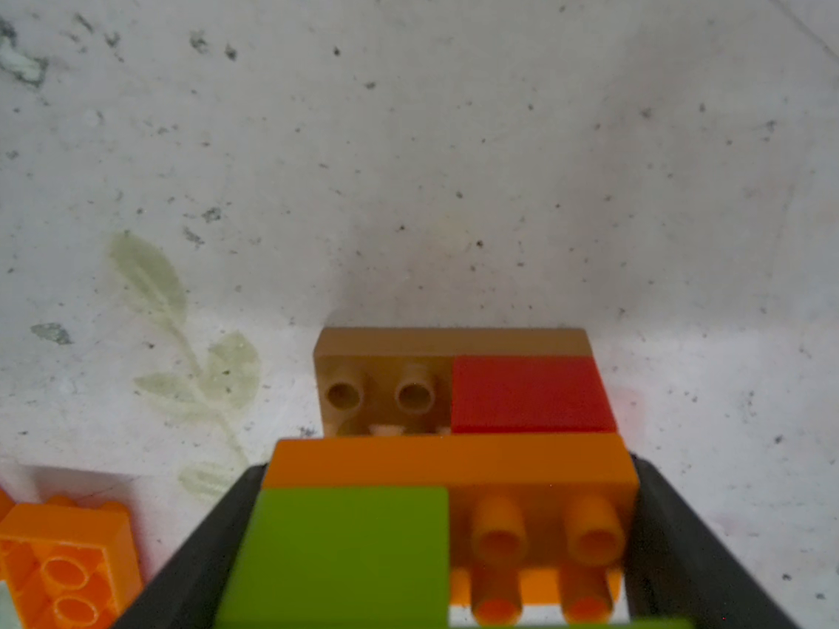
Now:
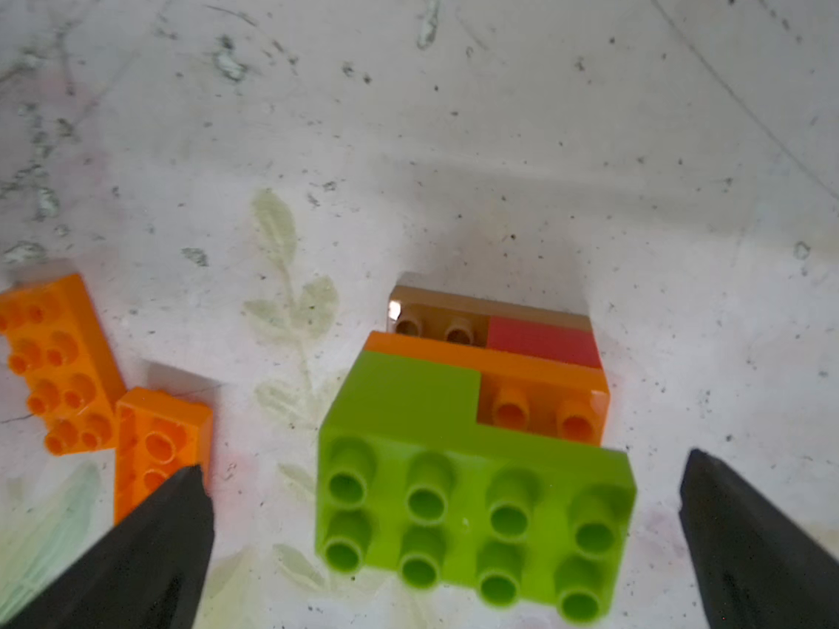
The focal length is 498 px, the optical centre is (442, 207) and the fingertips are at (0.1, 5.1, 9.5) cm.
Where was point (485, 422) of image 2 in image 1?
[463, 564]
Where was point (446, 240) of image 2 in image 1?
[389, 262]
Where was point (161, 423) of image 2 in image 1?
[59, 547]
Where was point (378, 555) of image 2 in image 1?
out of view
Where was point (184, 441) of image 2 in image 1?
[97, 559]
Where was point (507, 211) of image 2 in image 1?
[467, 211]
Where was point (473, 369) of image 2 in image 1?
[436, 485]
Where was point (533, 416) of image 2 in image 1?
[532, 537]
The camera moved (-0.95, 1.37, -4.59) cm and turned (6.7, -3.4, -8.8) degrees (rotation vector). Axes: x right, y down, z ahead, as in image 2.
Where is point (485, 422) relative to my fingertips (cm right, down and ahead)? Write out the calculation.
Same point in image 1: (463, 564)
Lens distortion: small
With the camera's turn undone = (463, 564) rotated by (-6.7, 3.4, 8.8) degrees = (431, 662)
Shift in y = 662 − 422 = 240 px
Pixels from centre = 662 − 207 = 455 px
Depth = (focal length × move down − pixels from centre × move ahead) ÷ shift = (498 × 1.37 − 455 × (-4.59)) ÷ 240 = (682.26 − (-2088.45)) ÷ 240 = 2770.71 ÷ 240 = 11.5 cm
Right of the camera ≈ 1.0 cm
Down from the camera ≈ 4.6 cm
Offset = (right, down, depth) − fingertips = (1.0, 4.6, 11.5) − (0.1, 5.1, 9.5) = (0.9, -0.5, 2.0) cm
Between the fingers? no
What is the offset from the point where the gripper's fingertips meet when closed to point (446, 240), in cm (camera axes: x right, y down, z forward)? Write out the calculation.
Same point in image 1: (389, 262)
Lens distortion: small
With the camera's turn undone = (389, 262) rotated by (-6.7, 3.4, 8.8) degrees = (406, 315)
Shift in y = 315 − 240 = 75 px
Pixels from centre = 315 − 207 = 108 px
Depth = (focal length × move down − pixels from centre × move ahead) ÷ shift = (498 × 1.37 − 108 × (-4.59)) ÷ 75 = (682.26 − (-495.72)) ÷ 75 = 1177.98 ÷ 75 = 15.7 cm
Right of the camera = (x − centre x) × depth ÷ focal length = (446 − 442) × 15.7 ÷ 498 = 0.1 cm
Down from the camera = (y − centre y) × depth ÷ focal length = (240 − 207) × 15.7 ÷ 498 = 1.0 cm
Offset = (right, down, depth) − fingertips = (0.1, 1.0, 15.7) − (0.1, 5.1, 9.5) = (0.0, -4.1, 6.2) cm
Between the fingers? no
